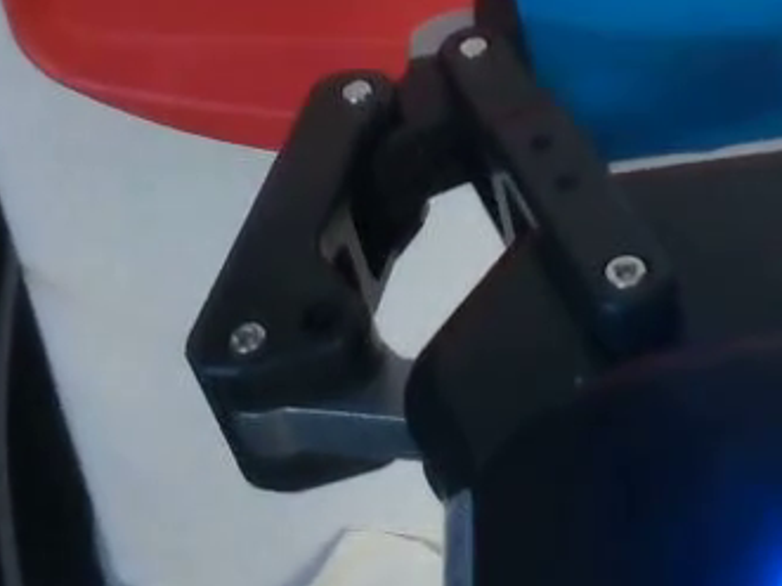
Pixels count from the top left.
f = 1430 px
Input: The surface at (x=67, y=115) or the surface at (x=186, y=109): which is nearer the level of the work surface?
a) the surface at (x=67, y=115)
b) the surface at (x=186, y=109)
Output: a) the surface at (x=67, y=115)
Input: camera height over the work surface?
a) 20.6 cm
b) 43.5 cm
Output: b) 43.5 cm
